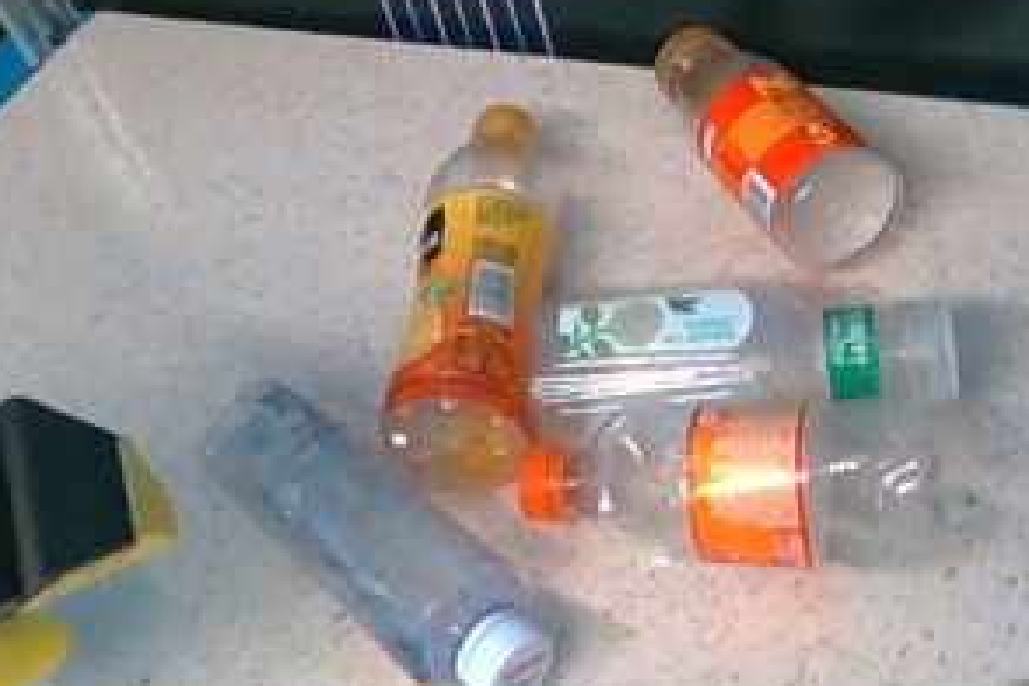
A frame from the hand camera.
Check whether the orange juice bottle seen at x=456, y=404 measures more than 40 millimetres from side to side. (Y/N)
Y

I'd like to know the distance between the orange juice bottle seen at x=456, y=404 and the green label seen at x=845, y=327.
The green label seen at x=845, y=327 lies at a distance from the orange juice bottle seen at x=456, y=404 of about 151 millimetres.

